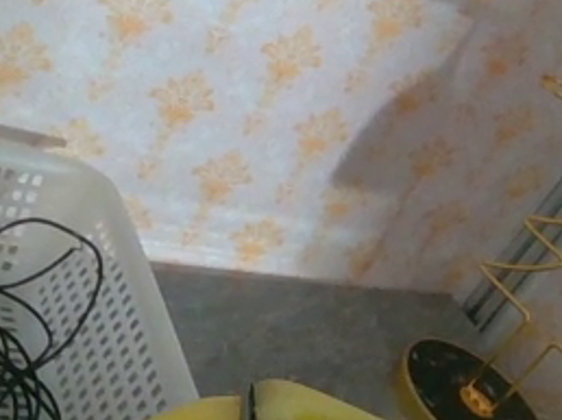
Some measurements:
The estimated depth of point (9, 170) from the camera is 60 centimetres.
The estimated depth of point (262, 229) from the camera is 81 centimetres.
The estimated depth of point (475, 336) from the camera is 96 centimetres.
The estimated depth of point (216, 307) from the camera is 76 centimetres.
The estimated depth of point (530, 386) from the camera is 98 centimetres.
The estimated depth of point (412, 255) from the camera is 93 centimetres.
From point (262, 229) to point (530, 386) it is 39 centimetres.
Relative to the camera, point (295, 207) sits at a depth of 81 centimetres.
